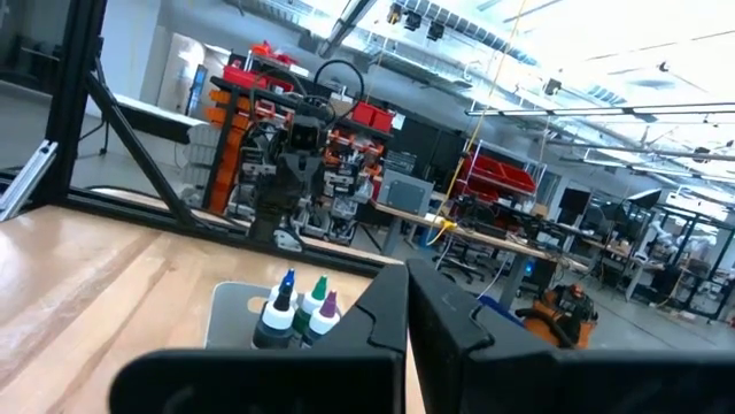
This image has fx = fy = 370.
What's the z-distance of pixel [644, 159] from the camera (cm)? 498.5 centimetres
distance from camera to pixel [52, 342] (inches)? 13.6 inches
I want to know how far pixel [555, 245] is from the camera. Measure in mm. 3690 millimetres
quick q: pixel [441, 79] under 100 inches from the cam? nope
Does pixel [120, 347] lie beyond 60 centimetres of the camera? nope
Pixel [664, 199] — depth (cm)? 476.9 centimetres
